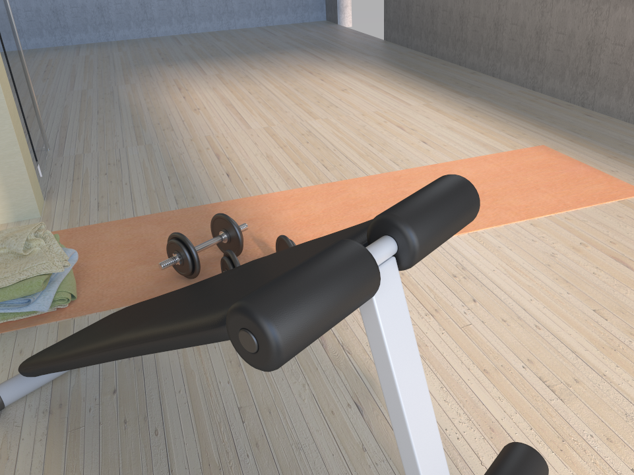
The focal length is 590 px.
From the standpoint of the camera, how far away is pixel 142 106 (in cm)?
430

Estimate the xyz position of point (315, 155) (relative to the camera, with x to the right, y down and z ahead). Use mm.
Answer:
(-11, -448, 3178)

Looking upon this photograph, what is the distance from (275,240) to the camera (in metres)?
2.32

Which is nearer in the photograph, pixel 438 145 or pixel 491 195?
pixel 491 195

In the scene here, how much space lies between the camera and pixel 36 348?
177 cm

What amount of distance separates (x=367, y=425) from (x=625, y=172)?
79.7 inches

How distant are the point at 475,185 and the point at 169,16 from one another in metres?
5.83

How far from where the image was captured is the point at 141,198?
277cm

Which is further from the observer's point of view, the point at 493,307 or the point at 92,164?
the point at 92,164

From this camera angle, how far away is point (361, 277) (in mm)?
664

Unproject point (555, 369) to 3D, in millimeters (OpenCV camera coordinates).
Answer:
(641, 357, 1567)

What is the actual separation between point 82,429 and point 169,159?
1998 millimetres

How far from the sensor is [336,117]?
3.79 m

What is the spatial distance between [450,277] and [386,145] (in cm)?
141

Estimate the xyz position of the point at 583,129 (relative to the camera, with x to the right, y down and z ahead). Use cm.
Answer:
(152, -62, 333)

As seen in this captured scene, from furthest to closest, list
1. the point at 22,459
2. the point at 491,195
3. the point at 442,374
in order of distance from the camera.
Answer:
the point at 491,195 > the point at 442,374 > the point at 22,459

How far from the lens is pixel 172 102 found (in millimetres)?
4361

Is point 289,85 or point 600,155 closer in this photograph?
point 600,155

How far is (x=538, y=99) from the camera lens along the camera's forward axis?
394 centimetres

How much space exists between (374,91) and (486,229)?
2.30 meters

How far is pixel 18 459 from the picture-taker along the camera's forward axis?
4.57 feet

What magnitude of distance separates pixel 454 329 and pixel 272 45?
5.23 metres

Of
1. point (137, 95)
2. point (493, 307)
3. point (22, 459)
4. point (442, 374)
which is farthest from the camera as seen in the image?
point (137, 95)
